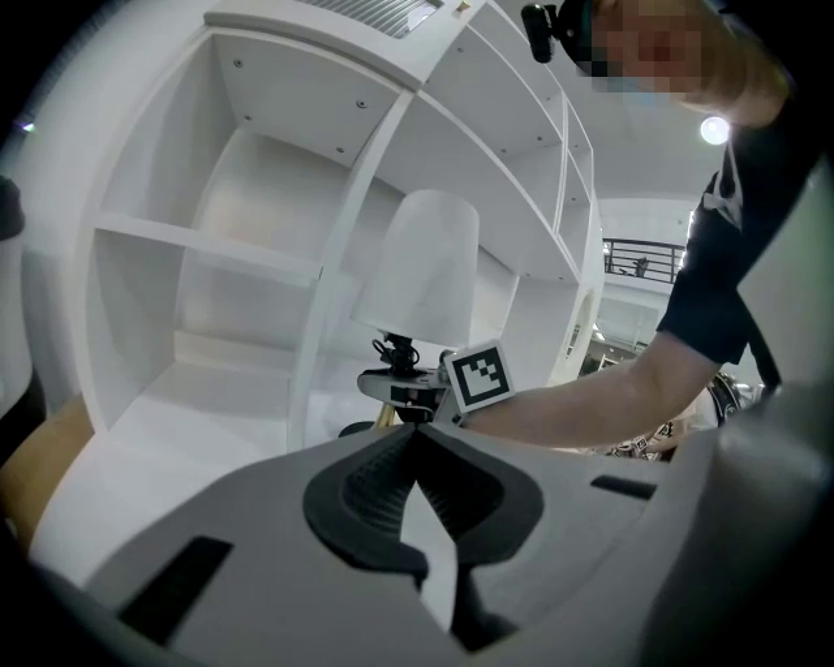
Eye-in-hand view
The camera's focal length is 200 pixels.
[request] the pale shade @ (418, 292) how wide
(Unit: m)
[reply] The pale shade @ (418, 292): about 0.108 m.
